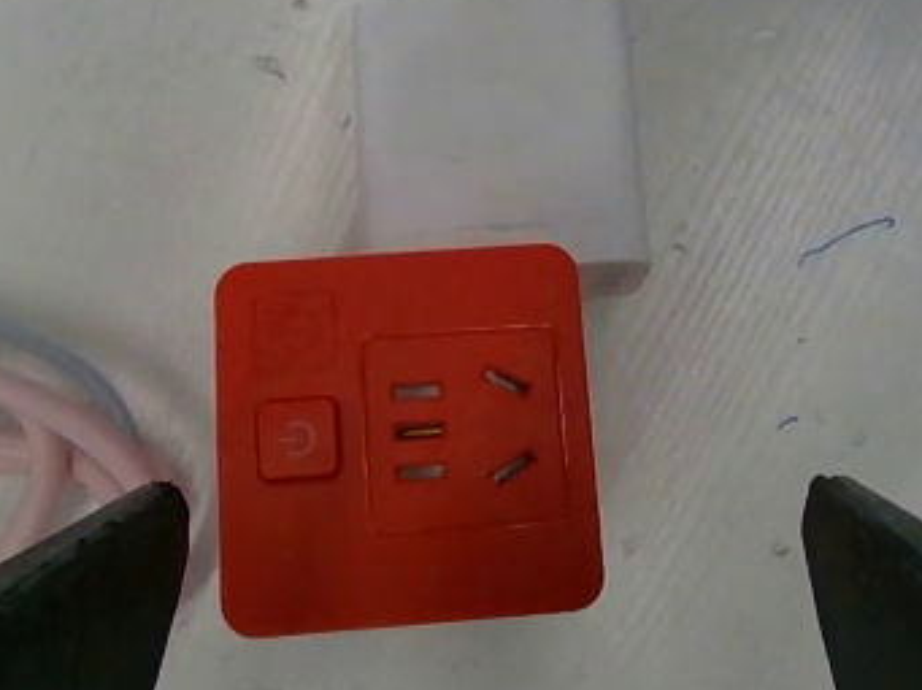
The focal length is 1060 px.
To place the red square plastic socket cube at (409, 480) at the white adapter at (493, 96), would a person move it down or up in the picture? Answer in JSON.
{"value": "up"}
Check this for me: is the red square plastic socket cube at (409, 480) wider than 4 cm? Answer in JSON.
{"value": true}
